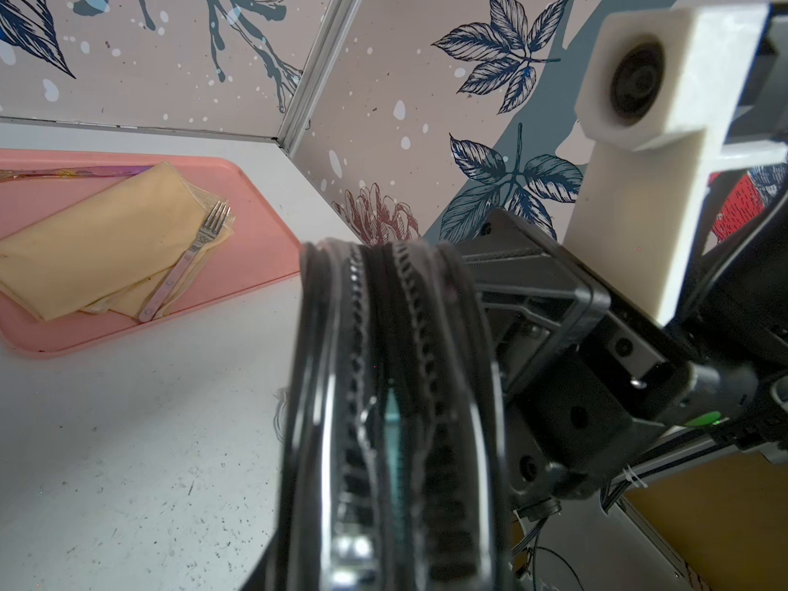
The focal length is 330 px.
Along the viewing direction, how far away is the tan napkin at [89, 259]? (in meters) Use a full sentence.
Seen from the camera, the tan napkin at [89, 259] lies at a depth of 0.366 meters.

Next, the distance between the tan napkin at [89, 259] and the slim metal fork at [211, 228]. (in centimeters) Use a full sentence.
Measured in 3D, the distance from the tan napkin at [89, 259] to the slim metal fork at [211, 228] is 15.4 centimeters.

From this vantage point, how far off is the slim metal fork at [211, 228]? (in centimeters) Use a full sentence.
From the lens, the slim metal fork at [211, 228] is about 49.3 centimeters away.

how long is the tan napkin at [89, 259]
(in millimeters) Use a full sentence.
At its longest, the tan napkin at [89, 259] measures roughly 248 millimeters.

